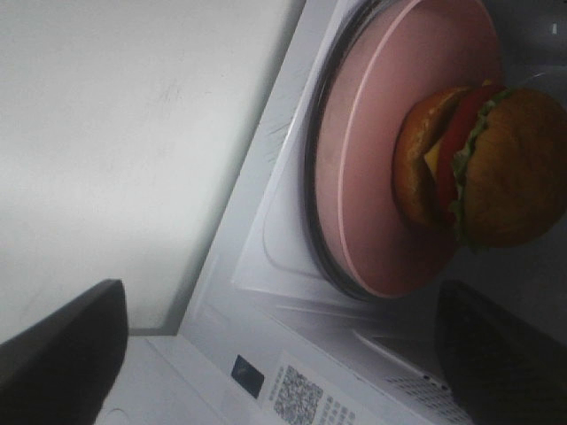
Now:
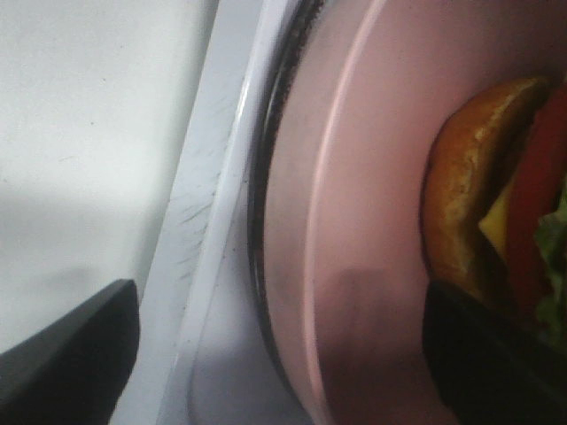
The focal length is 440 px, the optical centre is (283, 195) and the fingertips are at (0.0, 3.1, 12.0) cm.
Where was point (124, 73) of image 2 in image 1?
[242, 49]
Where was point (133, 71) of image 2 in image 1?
[247, 46]
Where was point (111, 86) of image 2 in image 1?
[235, 55]
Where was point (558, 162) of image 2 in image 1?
[467, 125]
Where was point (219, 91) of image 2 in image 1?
[297, 66]
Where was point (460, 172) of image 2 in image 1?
[418, 130]
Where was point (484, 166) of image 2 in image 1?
[431, 129]
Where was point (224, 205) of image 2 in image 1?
[297, 123]
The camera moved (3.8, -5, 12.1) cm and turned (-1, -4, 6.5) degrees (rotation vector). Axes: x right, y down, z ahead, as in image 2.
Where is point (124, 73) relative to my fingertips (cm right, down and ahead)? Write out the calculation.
In image 1: (242, 49)
Lens distortion: small
With the camera's turn undone = (242, 49) rotated by (1, 4, -6.5) degrees = (256, 45)
Parallax in x = 256 − 124 = 132 px
Pixels from centre = 256 − 283 = -27 px
Depth = (focal length × move right − pixels from centre × move ahead) ÷ parallax = (440 × 3.8 − (-27) × 12.1) ÷ 132 = (1672 − (-326.7)) ÷ 132 = 1998.7 ÷ 132 = 15.1 cm
Right of the camera = (x − centre x) × depth ÷ focal length = (124 − 283) × 15.1 ÷ 440 = -5.5 cm
Down from the camera = (y − centre y) × depth ÷ focal length = (73 − 195) × 15.1 ÷ 440 = -4.2 cm
From the fingertips = (right, down, depth) − fingertips = (-5.5, -4.2, 15.1) − (0.0, 3.1, 12.0) = (-5.5, -7.3, 3.1) cm
If I closed now, would that point be between the fingertips? no
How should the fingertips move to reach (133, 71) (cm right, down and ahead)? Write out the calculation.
In image 1: (247, 46)
Lens distortion: small
With the camera's turn undone = (247, 46) rotated by (1, 4, -6.5) degrees = (261, 41)
Parallax in x = 261 − 133 = 128 px
Pixels from centre = 261 − 283 = -22 px
Depth = (focal length × move right − pixels from centre × move ahead) ÷ parallax = (440 × 3.8 − (-22) × 12.1) ÷ 128 = (1672 − (-266.2)) ÷ 128 = 1938.2 ÷ 128 = 15.1 cm
Right of the camera = (x − centre x) × depth ÷ focal length = (133 − 283) × 15.1 ÷ 440 = -5.1 cm
Down from the camera = (y − centre y) × depth ÷ focal length = (71 − 195) × 15.1 ÷ 440 = -4.3 cm
From the fingertips = (right, down, depth) − fingertips = (-5.1, -4.3, 15.1) − (0.0, 3.1, 12.0) = (-5.1, -7.4, 3.1) cm
If I closed now, would that point be between the fingertips? no
